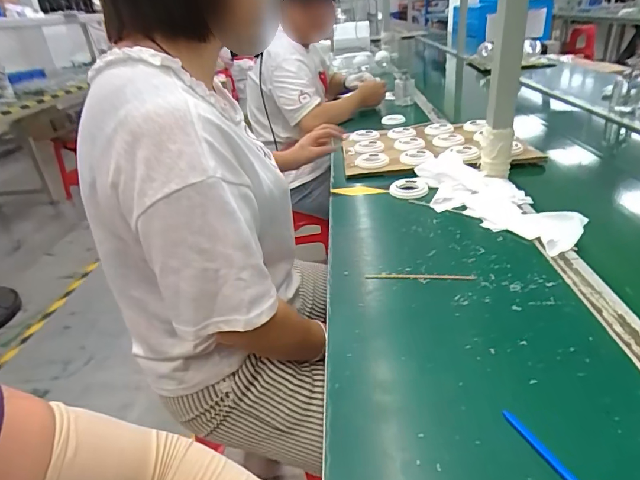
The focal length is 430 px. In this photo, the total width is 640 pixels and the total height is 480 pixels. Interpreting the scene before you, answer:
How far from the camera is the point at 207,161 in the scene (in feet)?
1.489

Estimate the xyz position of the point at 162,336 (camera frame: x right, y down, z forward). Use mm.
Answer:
(-226, 139, 616)

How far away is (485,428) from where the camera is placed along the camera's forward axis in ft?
1.224

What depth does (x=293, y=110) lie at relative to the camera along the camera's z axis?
142.6cm

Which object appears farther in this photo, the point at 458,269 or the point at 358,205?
the point at 358,205

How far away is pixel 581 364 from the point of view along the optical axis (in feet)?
1.385

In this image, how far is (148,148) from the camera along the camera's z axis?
447mm

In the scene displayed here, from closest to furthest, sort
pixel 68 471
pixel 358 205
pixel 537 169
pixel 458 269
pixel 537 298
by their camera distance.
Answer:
1. pixel 68 471
2. pixel 537 298
3. pixel 458 269
4. pixel 358 205
5. pixel 537 169

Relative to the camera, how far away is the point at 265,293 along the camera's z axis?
521 millimetres

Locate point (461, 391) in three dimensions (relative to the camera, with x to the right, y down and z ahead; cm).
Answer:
(13.8, 14.7, 41.3)

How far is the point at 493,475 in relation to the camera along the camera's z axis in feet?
1.093

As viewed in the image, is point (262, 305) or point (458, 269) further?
point (458, 269)

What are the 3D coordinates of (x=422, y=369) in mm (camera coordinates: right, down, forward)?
(105, 133, 437)

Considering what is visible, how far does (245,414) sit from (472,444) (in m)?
0.410

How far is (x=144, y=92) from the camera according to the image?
44.9 centimetres

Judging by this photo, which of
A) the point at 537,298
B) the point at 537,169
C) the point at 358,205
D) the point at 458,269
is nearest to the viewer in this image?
the point at 537,298

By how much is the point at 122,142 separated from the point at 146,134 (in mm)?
33

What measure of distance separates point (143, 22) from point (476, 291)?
566 mm

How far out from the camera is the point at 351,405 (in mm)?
406

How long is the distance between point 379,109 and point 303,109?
1.402 ft

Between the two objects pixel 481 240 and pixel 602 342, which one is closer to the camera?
pixel 602 342

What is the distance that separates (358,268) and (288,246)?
144mm

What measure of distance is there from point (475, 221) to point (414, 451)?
46.2 centimetres
